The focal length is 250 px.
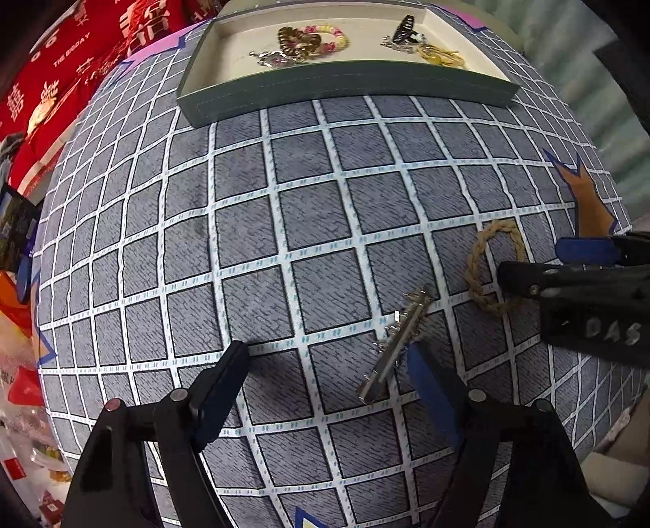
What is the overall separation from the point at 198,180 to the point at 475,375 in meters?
0.21

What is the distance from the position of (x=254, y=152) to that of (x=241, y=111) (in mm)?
46

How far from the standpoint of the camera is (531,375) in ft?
0.37

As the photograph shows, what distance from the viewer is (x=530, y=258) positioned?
0.13m

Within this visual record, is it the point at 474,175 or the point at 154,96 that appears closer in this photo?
the point at 474,175

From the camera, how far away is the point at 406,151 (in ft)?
0.47

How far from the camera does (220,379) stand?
0.265ft

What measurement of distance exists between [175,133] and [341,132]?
0.433ft

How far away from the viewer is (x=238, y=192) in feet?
0.45

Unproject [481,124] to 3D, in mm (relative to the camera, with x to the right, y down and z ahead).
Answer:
(127, -128, 151)

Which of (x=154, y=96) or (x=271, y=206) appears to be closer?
(x=271, y=206)

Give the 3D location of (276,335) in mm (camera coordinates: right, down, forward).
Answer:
(-26, 29, 121)

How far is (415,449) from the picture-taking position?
0.353 ft

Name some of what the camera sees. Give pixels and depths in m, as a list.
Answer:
- hair clip (396,345): 0.115 m

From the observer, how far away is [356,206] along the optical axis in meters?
0.13

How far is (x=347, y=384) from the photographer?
116 millimetres

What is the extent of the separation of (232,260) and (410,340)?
0.336 feet

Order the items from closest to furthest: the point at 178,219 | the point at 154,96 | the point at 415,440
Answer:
the point at 415,440, the point at 178,219, the point at 154,96
